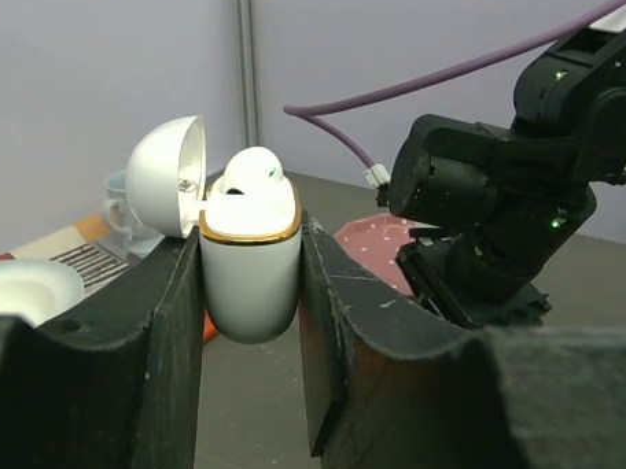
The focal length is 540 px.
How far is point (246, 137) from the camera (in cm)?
107.8
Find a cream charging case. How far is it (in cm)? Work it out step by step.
Pixel: (249, 232)
Endpoints: (162, 125), (294, 312)
Size in the image = √((294 − 162)² + (312 − 125)²) = 229 px
Real size ≈ 5.1 cm
Distance from the camera = focal length × real size / size in the image = 540 × 5.1 / 229 = 12.0 cm
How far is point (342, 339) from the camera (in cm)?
7.2
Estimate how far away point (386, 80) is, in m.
0.858
